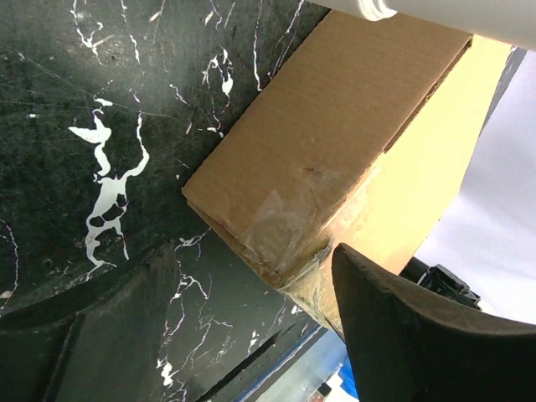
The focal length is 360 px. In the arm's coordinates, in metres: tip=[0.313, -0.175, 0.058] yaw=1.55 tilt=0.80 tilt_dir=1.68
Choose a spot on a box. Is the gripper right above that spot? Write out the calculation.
Box: pixel (334, 167)
Going straight down, the gripper lands at: (252, 247)
Gap right in the image ≈ 0.032 m
Gap up in the image ≈ 0.030 m
Image right, in the arm's axes = (cos(yaw), sin(yaw)) = (cos(1.55), sin(1.55)) = (0.021, 1.000)
Image up, in the arm's axes = (-sin(yaw), cos(yaw)) = (-1.000, 0.021)
Move = gap right × image right + gap up × image up = 0.032 × (0.021, 1.000) + 0.030 × (-1.000, 0.021) = (-0.029, 0.033) m
New position = tip + move = (0.313, -0.175) + (-0.029, 0.033) = (0.284, -0.142) m
Length of the move = √((-0.029)² + 0.033²) = 0.044 m
Lined up (within 0.02 m)? 0.044 ≥ 0.02, so no
